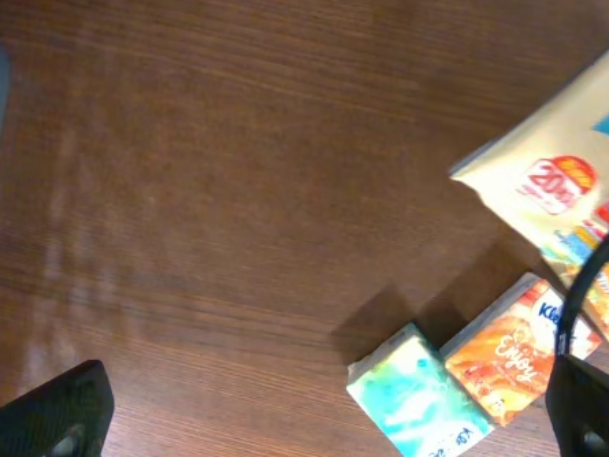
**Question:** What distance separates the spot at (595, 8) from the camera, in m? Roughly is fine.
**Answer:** About 0.25 m from the camera.

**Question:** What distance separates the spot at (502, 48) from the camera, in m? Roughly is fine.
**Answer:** About 0.26 m from the camera.

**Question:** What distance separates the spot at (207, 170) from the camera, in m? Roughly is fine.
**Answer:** About 0.29 m from the camera.

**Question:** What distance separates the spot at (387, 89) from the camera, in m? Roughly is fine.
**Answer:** About 0.27 m from the camera.

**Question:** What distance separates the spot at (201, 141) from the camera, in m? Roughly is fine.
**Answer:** About 0.29 m from the camera.

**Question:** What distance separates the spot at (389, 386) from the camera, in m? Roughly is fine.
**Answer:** About 0.25 m from the camera.

